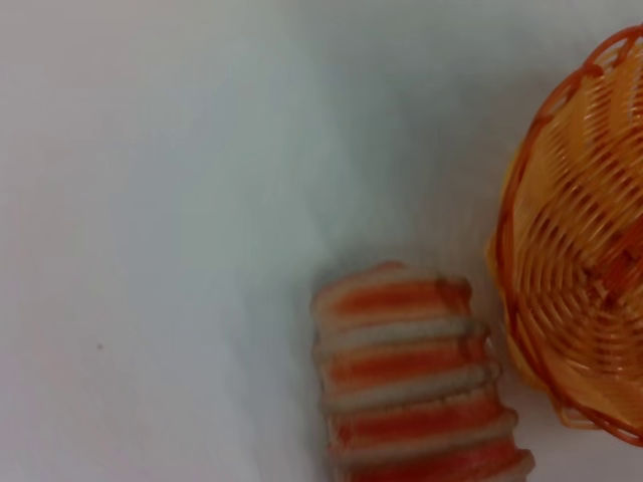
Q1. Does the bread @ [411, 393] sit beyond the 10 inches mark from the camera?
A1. nope

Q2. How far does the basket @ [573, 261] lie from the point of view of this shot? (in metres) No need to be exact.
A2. roughly 0.22 metres

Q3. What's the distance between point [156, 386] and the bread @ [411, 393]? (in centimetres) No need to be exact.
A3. roughly 8 centimetres

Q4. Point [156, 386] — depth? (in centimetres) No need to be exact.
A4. roughly 20 centimetres

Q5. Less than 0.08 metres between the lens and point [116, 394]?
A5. nope

